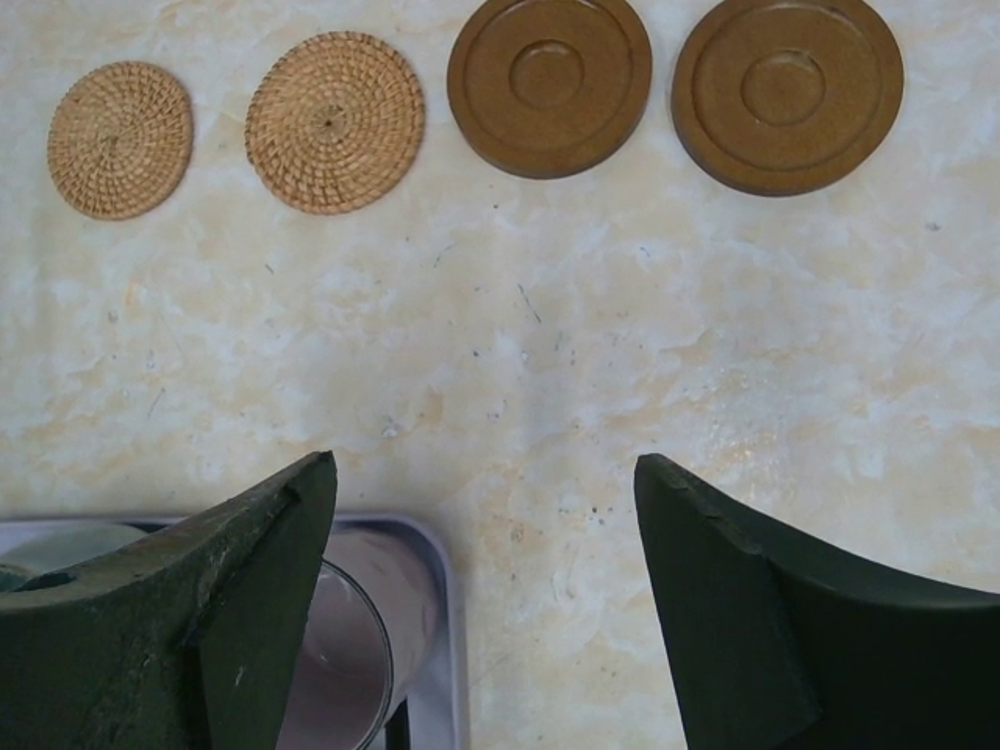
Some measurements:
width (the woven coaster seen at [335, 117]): 11 centimetres
